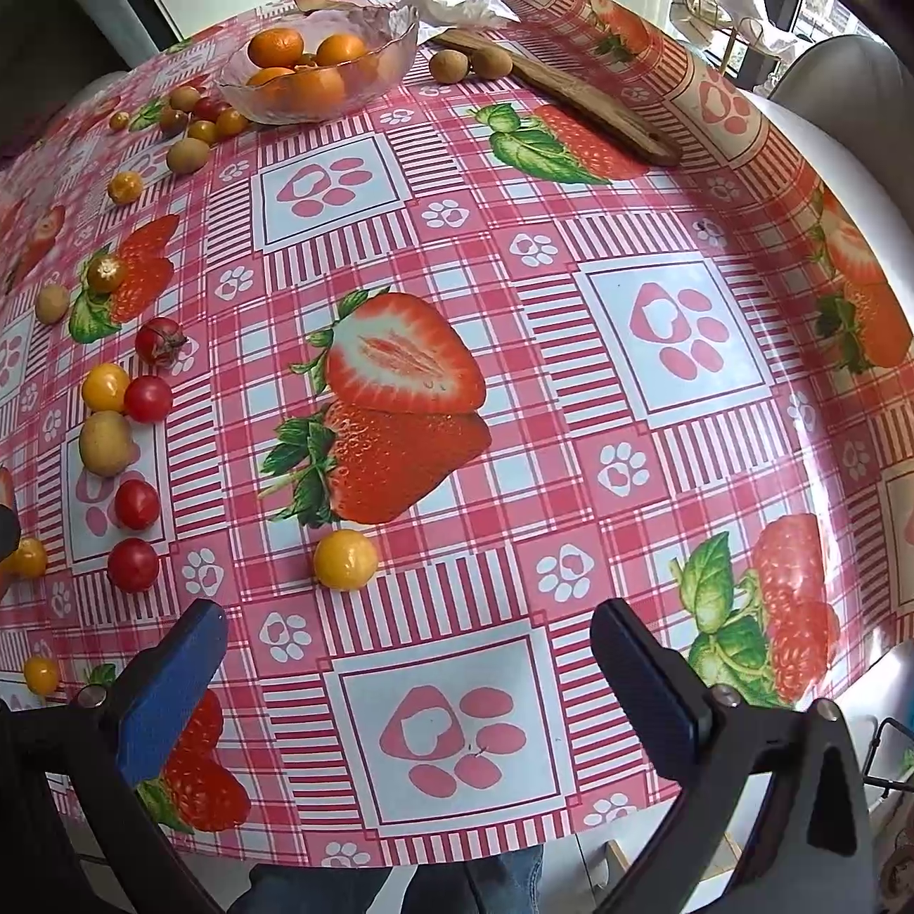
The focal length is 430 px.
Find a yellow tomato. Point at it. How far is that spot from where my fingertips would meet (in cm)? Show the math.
Where the fingertips would meet: pixel (410, 599), depth ≈ 12.9 cm
Yellow tomato: pixel (345, 560), depth ≈ 12.6 cm
Forward = object depth − fingertip depth = 12.6 − 12.9 = -0.3 cm
Right of the fingertips ≈ -1.9 cm
Down from the fingertips ≈ -1.3 cm
Distance = √(forward² + right² + down²) = √((-0.3)² + (-1.9)² + (-1.3)²) = 2.3 cm
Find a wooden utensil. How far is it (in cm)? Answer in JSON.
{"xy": [646, 147], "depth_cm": 14.6}
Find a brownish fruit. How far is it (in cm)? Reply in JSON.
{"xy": [189, 153], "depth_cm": 17.8}
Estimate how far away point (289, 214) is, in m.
0.17
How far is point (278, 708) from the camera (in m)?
0.14
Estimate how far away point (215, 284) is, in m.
0.17
